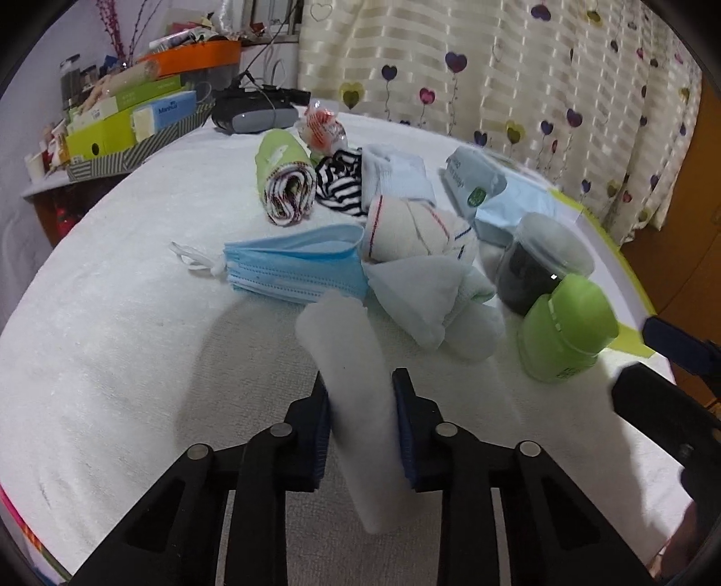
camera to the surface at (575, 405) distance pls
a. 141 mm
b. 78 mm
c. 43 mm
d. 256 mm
a. 141 mm
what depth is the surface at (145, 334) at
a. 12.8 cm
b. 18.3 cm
a. 12.8 cm
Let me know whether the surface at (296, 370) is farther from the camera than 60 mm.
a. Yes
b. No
a. Yes
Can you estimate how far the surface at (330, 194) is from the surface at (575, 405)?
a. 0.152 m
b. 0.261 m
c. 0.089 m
b. 0.261 m
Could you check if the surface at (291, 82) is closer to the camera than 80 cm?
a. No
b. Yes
b. Yes
